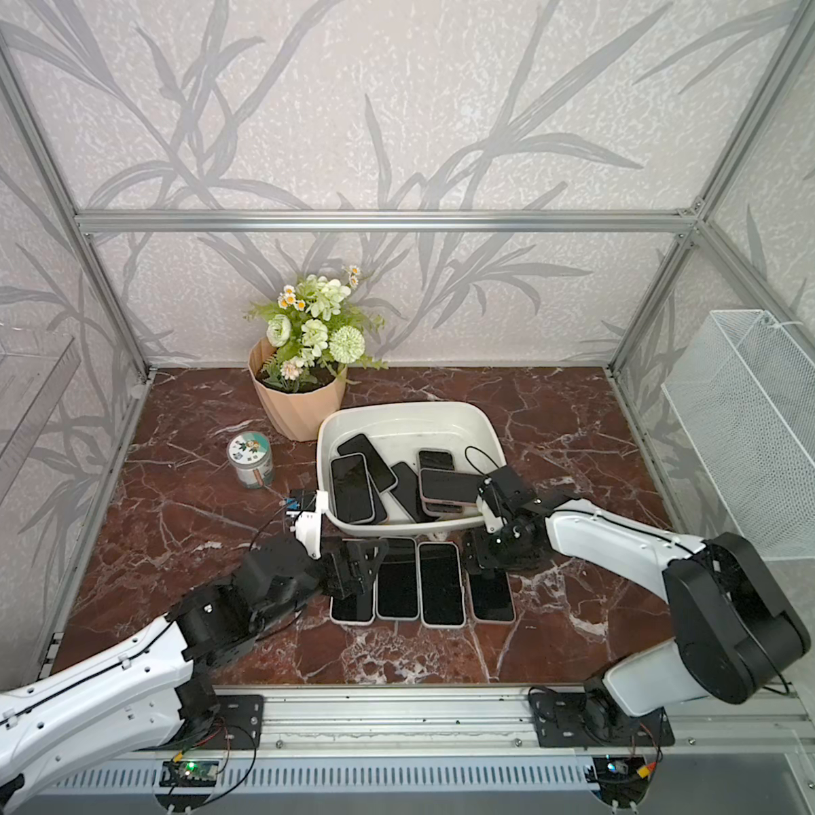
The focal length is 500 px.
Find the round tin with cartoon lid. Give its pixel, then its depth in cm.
(249, 450), 97.2 cm
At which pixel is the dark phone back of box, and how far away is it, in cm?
(359, 447), 105.7 cm
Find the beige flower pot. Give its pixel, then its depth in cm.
(299, 416), 98.6 cm
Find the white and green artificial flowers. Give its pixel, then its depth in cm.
(315, 337), 85.7 cm
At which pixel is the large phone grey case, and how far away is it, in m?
(356, 505), 0.949 m
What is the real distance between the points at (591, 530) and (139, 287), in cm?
99.3
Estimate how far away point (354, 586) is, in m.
0.65
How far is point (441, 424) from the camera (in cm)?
107.3
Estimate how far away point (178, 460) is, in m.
1.06
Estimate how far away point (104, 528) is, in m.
0.96
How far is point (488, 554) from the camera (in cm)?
81.5
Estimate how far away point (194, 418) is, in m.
1.13
